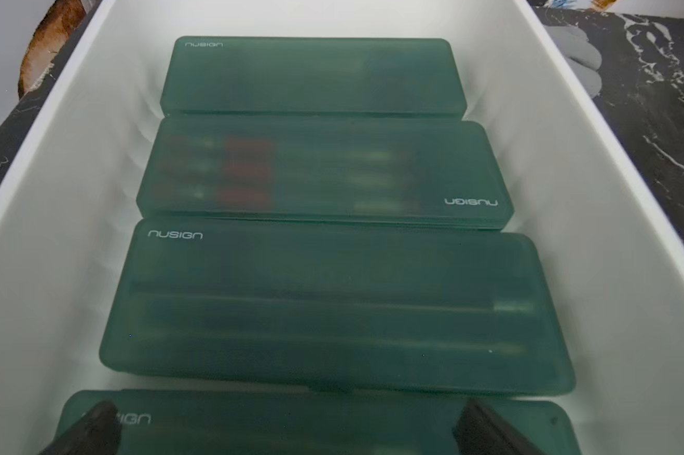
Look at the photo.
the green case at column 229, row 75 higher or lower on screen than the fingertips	Higher.
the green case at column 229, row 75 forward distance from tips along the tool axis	18.1 cm.
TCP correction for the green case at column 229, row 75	Left 4.1 cm / up 6.6 cm.
